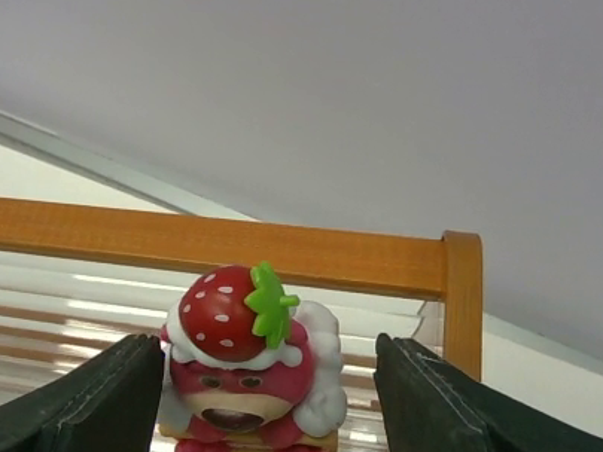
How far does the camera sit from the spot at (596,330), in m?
0.450 metres, roughly.
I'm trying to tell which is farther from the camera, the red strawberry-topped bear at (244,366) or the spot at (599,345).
The spot at (599,345) is farther.
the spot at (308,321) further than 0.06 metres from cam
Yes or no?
yes
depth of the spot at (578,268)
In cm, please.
Depth: 40.3 centimetres.
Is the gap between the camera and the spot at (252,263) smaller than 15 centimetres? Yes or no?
no
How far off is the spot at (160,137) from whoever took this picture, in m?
About 0.540 metres from the camera.
